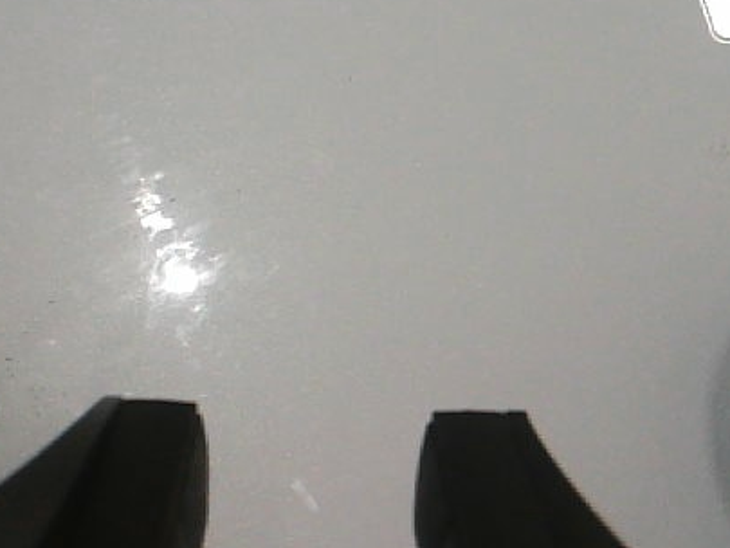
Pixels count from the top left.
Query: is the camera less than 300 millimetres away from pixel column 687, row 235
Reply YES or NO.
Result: NO
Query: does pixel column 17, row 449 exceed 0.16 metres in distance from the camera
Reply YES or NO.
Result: YES
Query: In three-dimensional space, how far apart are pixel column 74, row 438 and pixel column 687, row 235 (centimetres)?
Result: about 37.7 centimetres
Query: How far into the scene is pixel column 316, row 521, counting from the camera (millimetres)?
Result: about 335 millimetres
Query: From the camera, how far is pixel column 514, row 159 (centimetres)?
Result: about 43.8 centimetres
